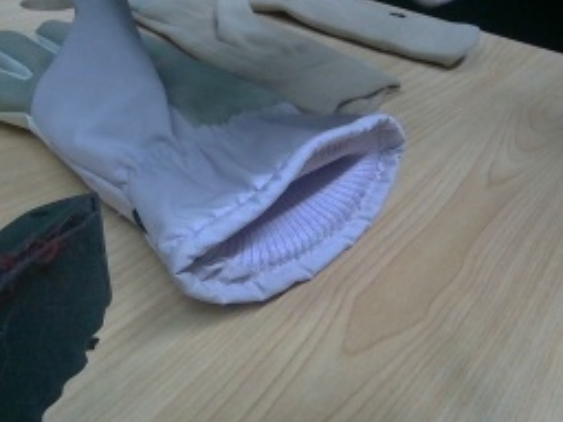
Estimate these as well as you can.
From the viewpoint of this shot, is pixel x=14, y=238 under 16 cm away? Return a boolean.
true

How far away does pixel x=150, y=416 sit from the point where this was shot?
approx. 13.3 cm

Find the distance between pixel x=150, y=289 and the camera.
approx. 16.9 cm

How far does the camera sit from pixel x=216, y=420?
approx. 13.3 cm

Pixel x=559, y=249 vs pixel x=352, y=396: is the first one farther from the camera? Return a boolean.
true

